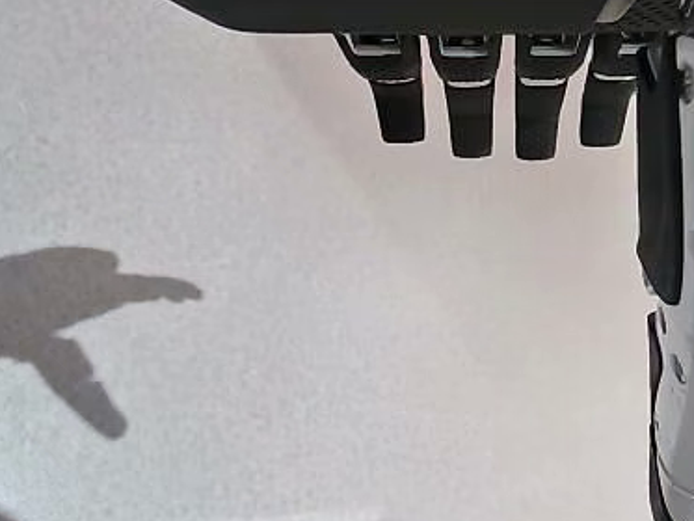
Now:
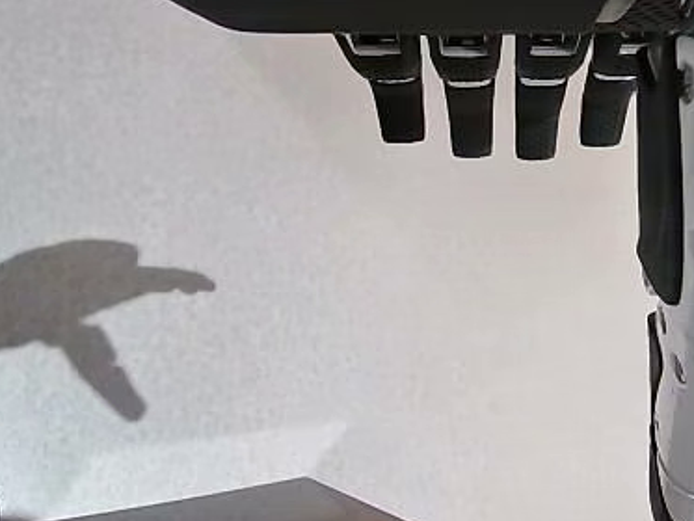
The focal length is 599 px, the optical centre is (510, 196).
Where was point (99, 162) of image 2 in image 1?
[173, 224]
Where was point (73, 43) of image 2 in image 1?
[162, 107]
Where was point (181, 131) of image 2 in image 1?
[250, 196]
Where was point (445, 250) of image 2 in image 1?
[486, 331]
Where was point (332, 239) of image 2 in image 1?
[380, 313]
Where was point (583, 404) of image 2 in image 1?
[612, 505]
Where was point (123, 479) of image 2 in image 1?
out of view
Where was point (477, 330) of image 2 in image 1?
[512, 417]
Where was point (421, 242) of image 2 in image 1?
[464, 321]
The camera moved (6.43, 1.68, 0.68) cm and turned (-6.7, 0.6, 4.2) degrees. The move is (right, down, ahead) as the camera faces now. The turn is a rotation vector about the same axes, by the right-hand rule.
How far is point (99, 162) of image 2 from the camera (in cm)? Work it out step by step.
Match in image 1: (173, 224)
Lens distortion: small
Corrected for the turn = (173, 224) rotated by (6.7, -0.6, -4.2) degrees = (165, 179)
Disparity in x = 165 − 99 = 66 px
Pixels from centre = 165 − 510 = -345 px
Depth = (focal length × move right − pixels from centre × move ahead) ÷ disparity = (599 × 6.43 − (-345) × 0.68) ÷ 66 = (3851.57 − (-234.6)) ÷ 66 = 4086.17 ÷ 66 = 61.9 cm
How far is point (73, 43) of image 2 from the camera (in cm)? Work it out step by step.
Match in image 1: (162, 107)
Lens distortion: small
Corrected for the turn = (162, 107) rotated by (6.7, -0.6, -4.2) degrees = (137, 60)
Disparity in x = 137 − 73 = 64 px
Pixels from centre = 137 − 510 = -373 px
Depth = (focal length × move right − pixels from centre × move ahead) ÷ disparity = (599 × 6.43 − (-373) × 0.68) ÷ 64 = (3851.57 − (-253.64)) ÷ 64 = 4105.21 ÷ 64 = 64.1 cm
